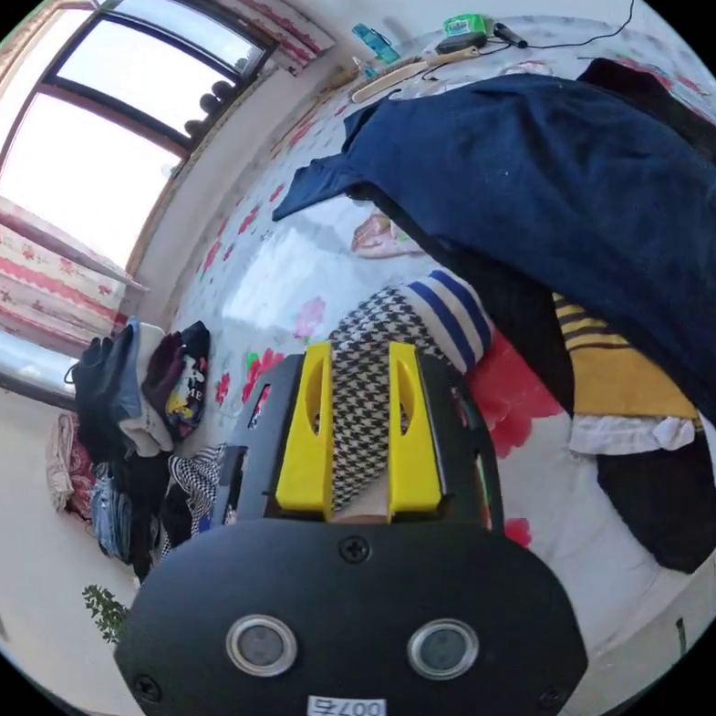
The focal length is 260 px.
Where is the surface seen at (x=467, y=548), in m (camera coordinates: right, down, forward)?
(0.024, 0.041, 0.044)

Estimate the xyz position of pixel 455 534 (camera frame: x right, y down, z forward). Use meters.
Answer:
(0.022, 0.039, 0.047)

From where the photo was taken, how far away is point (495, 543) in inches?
1.75

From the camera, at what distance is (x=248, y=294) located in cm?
63.5

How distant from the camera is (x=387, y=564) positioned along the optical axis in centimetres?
4.3

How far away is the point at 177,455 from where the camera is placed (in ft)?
2.276

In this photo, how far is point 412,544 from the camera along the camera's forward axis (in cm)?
4.6

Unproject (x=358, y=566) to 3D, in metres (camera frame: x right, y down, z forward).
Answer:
(0.001, 0.043, 0.042)

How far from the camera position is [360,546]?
47 millimetres

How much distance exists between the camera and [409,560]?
0.043m

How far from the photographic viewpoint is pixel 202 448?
1.947ft

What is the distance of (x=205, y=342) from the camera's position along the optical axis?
2.355 feet
